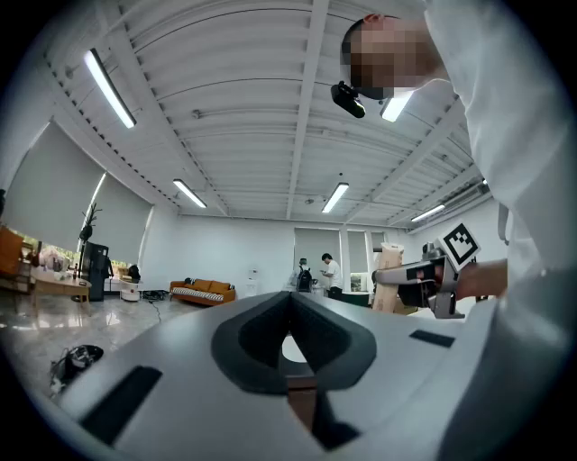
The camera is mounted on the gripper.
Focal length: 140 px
the spot at pixel (208, 274) → the spot at pixel (393, 252) length (metres): 4.41
the spot at pixel (334, 174) camera distance (metres): 2.42
distance from the spot at pixel (315, 257) to the spot at pixel (286, 270) (metres): 0.95
the spot at pixel (247, 267) depth (metres): 3.72
lens-to-spot at pixel (393, 252) distance (metres): 0.23
distance camera to the spot at pixel (286, 270) (metres): 3.76
